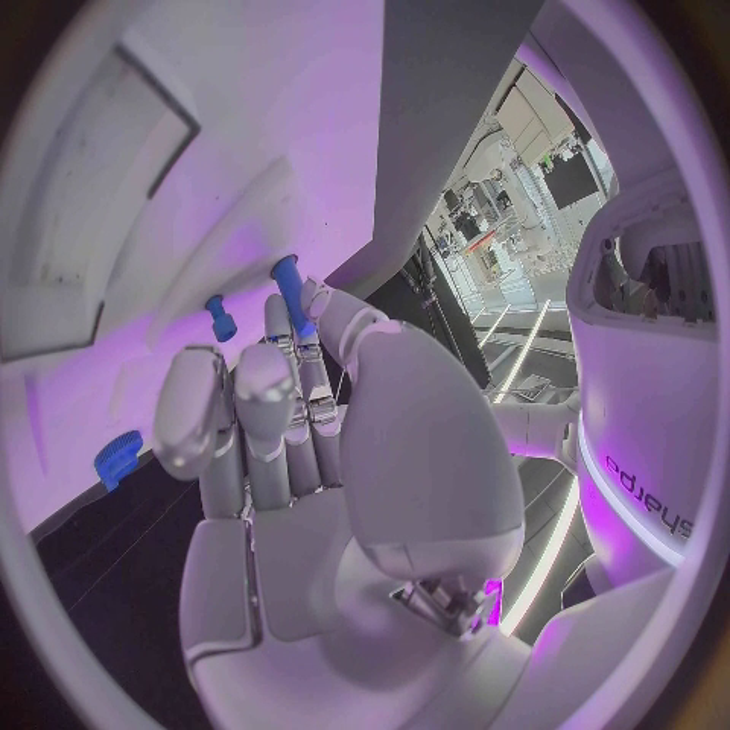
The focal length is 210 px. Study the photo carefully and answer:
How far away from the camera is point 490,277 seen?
259.6cm

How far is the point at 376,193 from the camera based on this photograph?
0.459 feet

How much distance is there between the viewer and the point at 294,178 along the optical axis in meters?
0.078

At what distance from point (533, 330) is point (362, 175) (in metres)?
4.863

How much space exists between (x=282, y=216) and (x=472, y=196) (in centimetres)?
334.2

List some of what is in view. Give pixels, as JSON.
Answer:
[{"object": "white casing", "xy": [650, 495]}]

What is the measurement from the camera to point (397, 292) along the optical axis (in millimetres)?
649

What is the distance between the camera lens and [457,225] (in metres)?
2.418

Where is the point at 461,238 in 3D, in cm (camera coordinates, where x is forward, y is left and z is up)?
(243.6, -145.9, 140.2)

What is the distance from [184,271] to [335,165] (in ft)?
0.276

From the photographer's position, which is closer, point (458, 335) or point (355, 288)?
point (355, 288)

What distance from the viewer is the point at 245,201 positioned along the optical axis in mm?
68

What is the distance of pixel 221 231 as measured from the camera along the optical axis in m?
0.070

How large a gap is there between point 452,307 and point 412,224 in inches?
50.18

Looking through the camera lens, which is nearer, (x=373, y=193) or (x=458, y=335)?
(x=373, y=193)

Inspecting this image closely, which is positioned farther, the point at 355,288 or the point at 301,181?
the point at 355,288

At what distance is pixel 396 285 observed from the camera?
2.131 feet

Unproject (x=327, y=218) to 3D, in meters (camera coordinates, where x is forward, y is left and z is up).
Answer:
(0.126, 0.020, 0.079)
